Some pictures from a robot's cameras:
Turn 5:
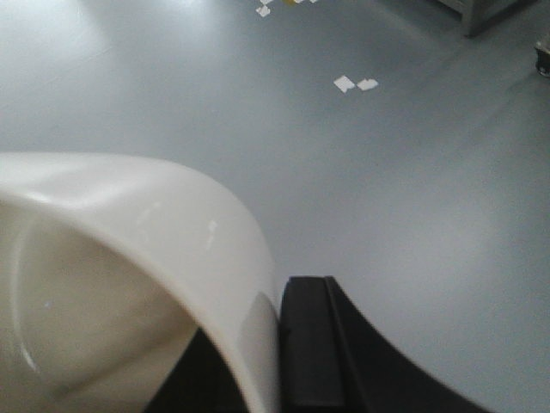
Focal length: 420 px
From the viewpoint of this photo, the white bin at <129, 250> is 0.08 m away.
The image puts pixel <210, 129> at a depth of 1.57 m.
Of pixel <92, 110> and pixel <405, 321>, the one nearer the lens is pixel <405, 321>.
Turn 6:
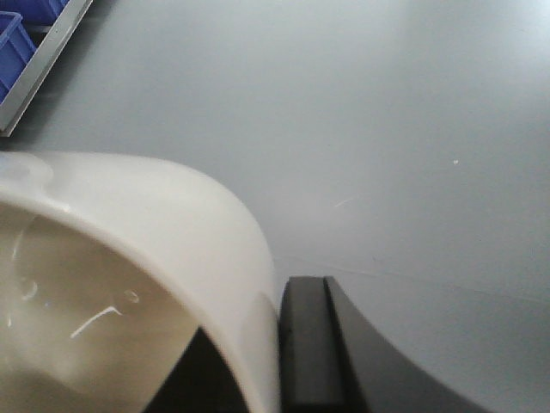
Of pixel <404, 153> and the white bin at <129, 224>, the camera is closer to the white bin at <129, 224>.
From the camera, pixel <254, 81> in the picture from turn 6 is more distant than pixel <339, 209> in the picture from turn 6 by 0.30 m.
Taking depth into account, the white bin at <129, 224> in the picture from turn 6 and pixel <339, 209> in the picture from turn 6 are 1.22 m apart.
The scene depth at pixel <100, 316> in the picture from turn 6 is 0.16 m.
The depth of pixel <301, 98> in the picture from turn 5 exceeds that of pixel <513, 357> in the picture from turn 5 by 0.58 m.
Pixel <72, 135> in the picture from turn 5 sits 1.64 m from the camera.
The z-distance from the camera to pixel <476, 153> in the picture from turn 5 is 1.29 m.
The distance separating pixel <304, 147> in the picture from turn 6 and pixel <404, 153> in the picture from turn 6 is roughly 0.32 m.
